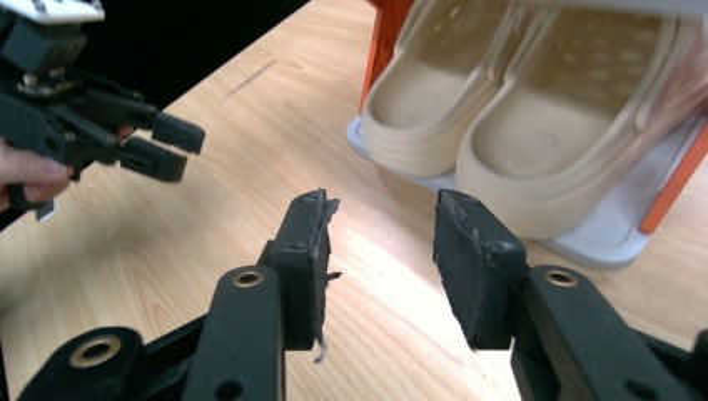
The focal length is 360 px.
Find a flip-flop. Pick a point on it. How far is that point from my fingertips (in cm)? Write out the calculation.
Where the fingertips would meet: at (381, 221), depth ≈ 11.2 cm
Flip-flop: at (578, 114), depth ≈ 24.3 cm
Ahead = object depth - fingertip depth = 24.3 - 11.2 = 13.1 cm
Right of the fingertips ≈ 14.3 cm
Down from the fingertips ≈ -6.4 cm
Total distance = √(ahead² + right² + down²) = √(13.1² + 14.3² + (-6.4)²) = 20.4 cm
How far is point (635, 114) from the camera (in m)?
0.199
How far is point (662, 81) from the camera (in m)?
0.193
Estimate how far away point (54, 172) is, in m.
0.245
